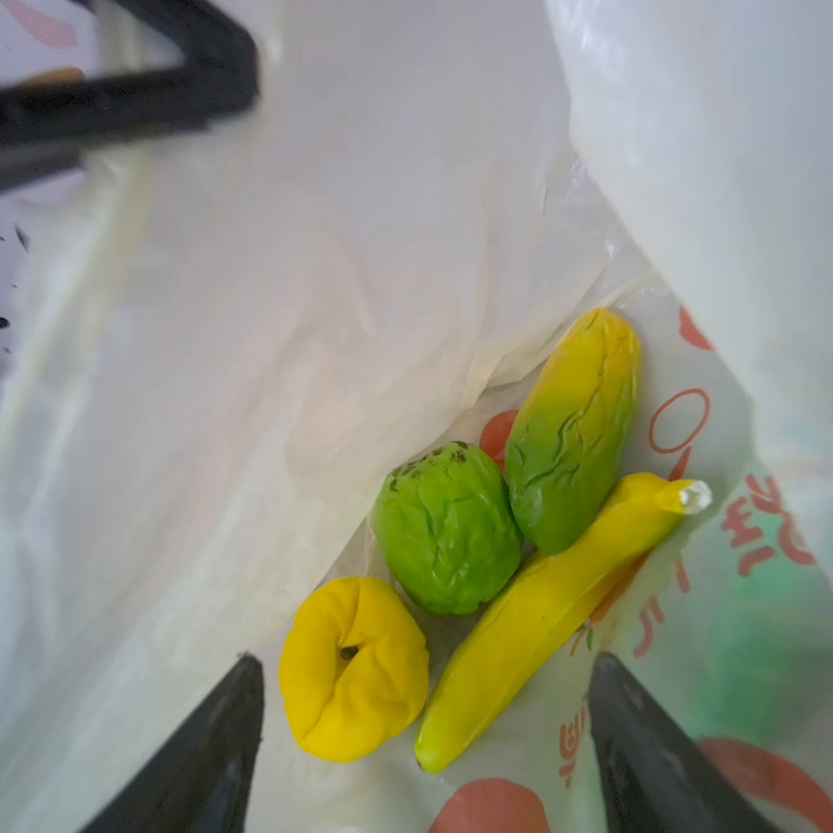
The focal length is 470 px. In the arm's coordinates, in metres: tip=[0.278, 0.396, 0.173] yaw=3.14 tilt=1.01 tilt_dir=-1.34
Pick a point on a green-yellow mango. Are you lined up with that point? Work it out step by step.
Green-yellow mango: pixel (570, 432)
Going straight down, the gripper lands at: (524, 680)
Offset right in the picture ≈ 0.035 m
Offset up in the picture ≈ 0.086 m
Picture right, in the arm's axes = (cos(yaw), sin(yaw)) = (cos(3.14), sin(3.14)) = (-1.000, 0.002)
Picture up, in the arm's axes = (-sin(yaw), cos(yaw)) = (-0.002, -1.000)
Move = offset right * picture right + offset up * picture up = 0.035 * (-1.000, 0.002) + 0.086 * (-0.002, -1.000) = (-0.035, -0.086) m
New position = tip + move = (0.278, 0.396) + (-0.035, -0.086) = (0.243, 0.310) m
Distance to move = sqrt((-0.035)^2 + (-0.086)^2) = 0.093 m
Lined up (within 0.02 m)? 0.093 >= 0.02, so no
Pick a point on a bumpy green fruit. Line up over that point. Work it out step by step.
Bumpy green fruit: pixel (444, 536)
Going straight down, the gripper lands at: (524, 680)
Offset right in the picture ≈ -0.023 m
Offset up in the picture ≈ 0.051 m
Picture right, in the arm's axes = (cos(yaw), sin(yaw)) = (cos(3.14), sin(3.14)) = (-1.000, 0.002)
Picture up, in the arm's axes = (-sin(yaw), cos(yaw)) = (-0.002, -1.000)
Move = offset right * picture right + offset up * picture up = -0.023 * (-1.000, 0.002) + 0.051 * (-0.002, -1.000) = (0.023, -0.051) m
New position = tip + move = (0.278, 0.396) + (0.023, -0.051) = (0.301, 0.345) m
Distance to move = sqrt(0.023^2 + (-0.051)^2) = 0.056 m
Lined up already (within 0.02 m)? 0.056 >= 0.02, so no
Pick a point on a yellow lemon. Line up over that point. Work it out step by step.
Yellow lemon: pixel (354, 670)
Going straight down, the gripper lands at: (524, 680)
Offset right in the picture ≈ -0.065 m
Offset up in the picture ≈ 0.004 m
Picture right, in the arm's axes = (cos(yaw), sin(yaw)) = (cos(3.14), sin(3.14)) = (-1.000, 0.002)
Picture up, in the arm's axes = (-sin(yaw), cos(yaw)) = (-0.002, -1.000)
Move = offset right * picture right + offset up * picture up = -0.065 * (-1.000, 0.002) + 0.004 * (-0.002, -1.000) = (0.065, -0.004) m
New position = tip + move = (0.278, 0.396) + (0.065, -0.004) = (0.343, 0.392) m
Distance to move = sqrt(0.065^2 + (-0.004)^2) = 0.065 m
Lined up already (within 0.02 m)? 0.065 >= 0.02, so no
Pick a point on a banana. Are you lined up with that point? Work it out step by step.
Banana: pixel (550, 620)
Going straight down, the gripper lands at: (524, 680)
Offset right in the picture ≈ 0.014 m
Offset up in the picture ≈ 0.021 m
Picture right, in the arm's axes = (cos(yaw), sin(yaw)) = (cos(3.14), sin(3.14)) = (-1.000, 0.002)
Picture up, in the arm's axes = (-sin(yaw), cos(yaw)) = (-0.002, -1.000)
Move = offset right * picture right + offset up * picture up = 0.014 * (-1.000, 0.002) + 0.021 * (-0.002, -1.000) = (-0.014, -0.021) m
New position = tip + move = (0.278, 0.396) + (-0.014, -0.021) = (0.264, 0.375) m
Distance to move = sqrt((-0.014)^2 + (-0.021)^2) = 0.025 m
Lined up (within 0.02 m)? 0.025 >= 0.02, so no
